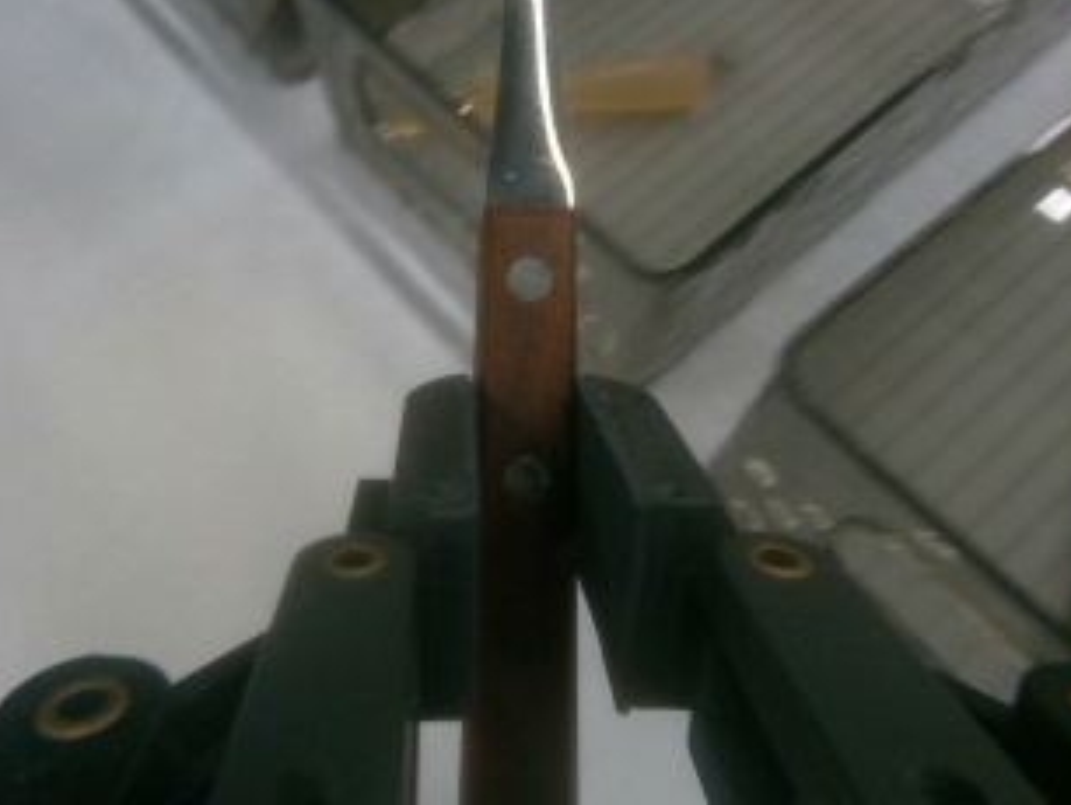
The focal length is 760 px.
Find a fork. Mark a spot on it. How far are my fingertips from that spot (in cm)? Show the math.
Where the fingertips would meet: pixel (517, 429), depth ≈ 11.2 cm
Fork: pixel (526, 316), depth ≈ 8.6 cm
Ahead = object depth − fingertip depth = 8.6 − 11.2 = -2.6 cm
Right of the fingertips ≈ -0.1 cm
Down from the fingertips ≈ -1.4 cm
Total distance = √(ahead² + right² + down²) = √((-2.6)² + (-0.1)² + (-1.4)²) = 3.0 cm
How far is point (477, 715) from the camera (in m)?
0.087
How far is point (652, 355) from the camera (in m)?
0.204
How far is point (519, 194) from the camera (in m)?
0.086
